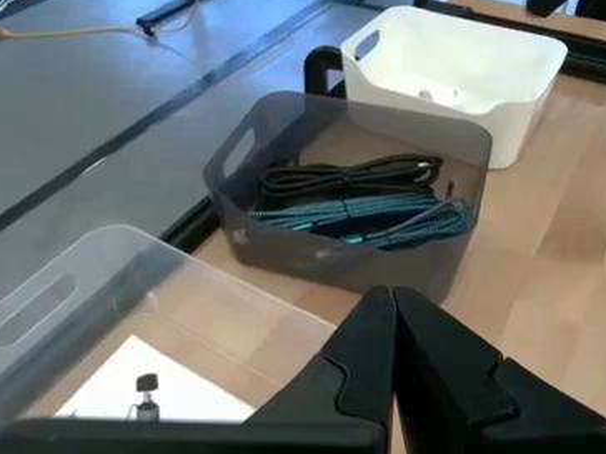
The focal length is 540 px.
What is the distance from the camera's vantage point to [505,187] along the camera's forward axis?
489 millimetres

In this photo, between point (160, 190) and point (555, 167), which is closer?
point (555, 167)

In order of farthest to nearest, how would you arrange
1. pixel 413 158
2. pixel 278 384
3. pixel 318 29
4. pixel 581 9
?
pixel 318 29
pixel 581 9
pixel 413 158
pixel 278 384

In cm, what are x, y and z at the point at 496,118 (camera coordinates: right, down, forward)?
(16.9, -9.4, 46.1)

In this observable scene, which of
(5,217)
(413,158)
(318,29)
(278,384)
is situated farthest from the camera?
(318,29)

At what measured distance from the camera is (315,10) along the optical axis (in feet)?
9.56

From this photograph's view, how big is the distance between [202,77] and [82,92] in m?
0.52

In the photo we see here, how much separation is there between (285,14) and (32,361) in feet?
9.33

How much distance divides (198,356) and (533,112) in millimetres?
349

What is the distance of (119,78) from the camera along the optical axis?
8.035 ft

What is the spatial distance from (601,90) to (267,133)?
1.329ft

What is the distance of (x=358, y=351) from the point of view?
0.246 ft

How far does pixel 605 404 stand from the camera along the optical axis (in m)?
0.34

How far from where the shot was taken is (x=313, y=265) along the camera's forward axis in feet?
1.31

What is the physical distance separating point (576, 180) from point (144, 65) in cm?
238.3

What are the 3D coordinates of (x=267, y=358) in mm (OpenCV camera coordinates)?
(-24, 90, 372)

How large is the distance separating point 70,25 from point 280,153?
281.2cm

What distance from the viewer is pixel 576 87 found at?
0.61 metres

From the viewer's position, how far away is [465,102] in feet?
1.73

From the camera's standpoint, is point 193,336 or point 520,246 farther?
point 520,246

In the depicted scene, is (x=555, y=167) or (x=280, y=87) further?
(x=280, y=87)

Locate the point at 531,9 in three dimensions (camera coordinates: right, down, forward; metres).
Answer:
(0.126, -0.120, 0.289)

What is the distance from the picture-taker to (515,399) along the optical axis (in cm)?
6.1
